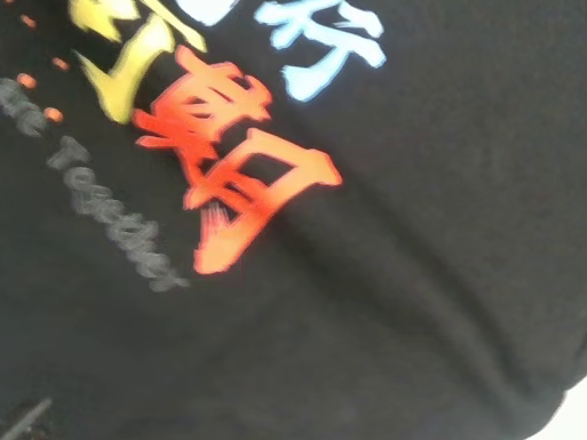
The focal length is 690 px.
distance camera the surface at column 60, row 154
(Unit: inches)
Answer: around 9.9in
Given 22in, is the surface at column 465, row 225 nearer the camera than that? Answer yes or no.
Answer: yes
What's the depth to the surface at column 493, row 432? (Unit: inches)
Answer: around 9.1in
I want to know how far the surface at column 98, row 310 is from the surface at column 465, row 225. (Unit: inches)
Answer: around 5.2in
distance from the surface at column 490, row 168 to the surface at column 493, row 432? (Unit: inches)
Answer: around 3.5in
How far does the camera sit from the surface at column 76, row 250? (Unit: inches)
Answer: around 9.8in
